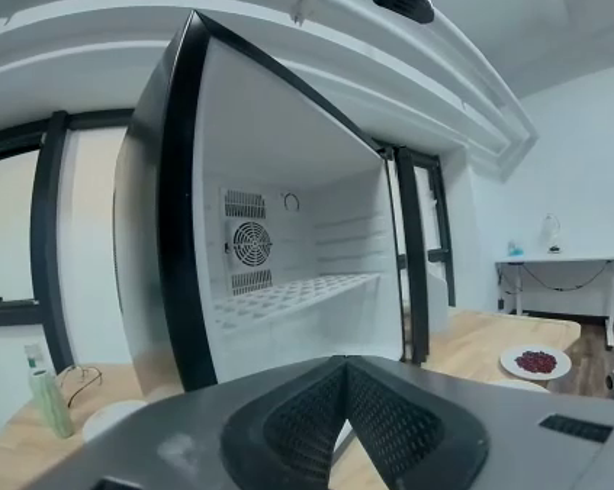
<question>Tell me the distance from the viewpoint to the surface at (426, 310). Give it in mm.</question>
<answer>396</answer>
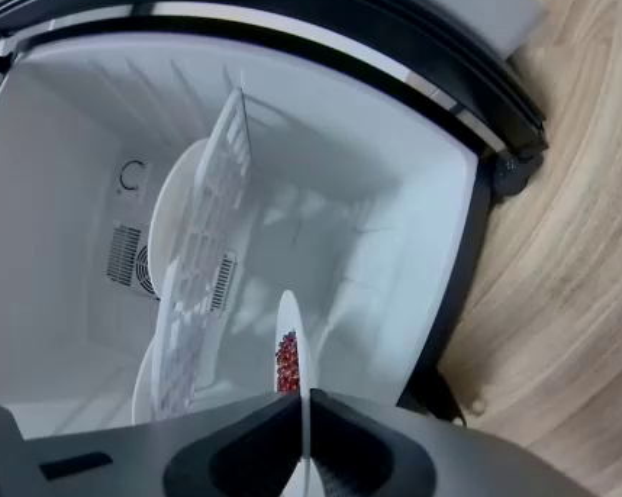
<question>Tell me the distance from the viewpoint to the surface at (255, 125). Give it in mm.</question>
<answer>183</answer>
